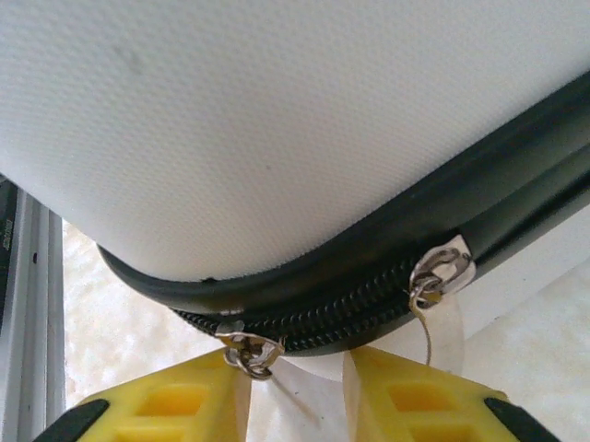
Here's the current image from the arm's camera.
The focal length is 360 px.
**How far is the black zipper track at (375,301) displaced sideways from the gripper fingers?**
right: 15 mm

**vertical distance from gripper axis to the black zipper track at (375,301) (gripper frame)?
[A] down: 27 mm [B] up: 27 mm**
B

